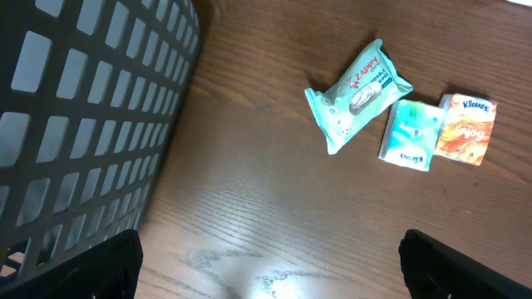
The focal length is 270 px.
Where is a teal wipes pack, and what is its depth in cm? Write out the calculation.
Location: (370, 87)
Endpoints: (317, 123), (395, 68)
Size in the image = sqrt((395 - 317)^2 + (123 - 68)^2) = 95 px
Real size ≈ 10.4 cm
Depth = focal length * real size / size in the image = 270 * 10.4 / 95 = 29.6 cm
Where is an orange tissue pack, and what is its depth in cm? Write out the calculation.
Location: (470, 120)
Endpoints: (455, 159), (471, 96)
Size in the image = sqrt((471 - 455)^2 + (159 - 96)^2) = 65 px
Real size ≈ 7.1 cm
Depth = focal length * real size / size in the image = 270 * 7.1 / 65 = 29.5 cm
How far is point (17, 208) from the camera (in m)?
0.133
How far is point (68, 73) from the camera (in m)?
0.136
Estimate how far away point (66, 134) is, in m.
0.149
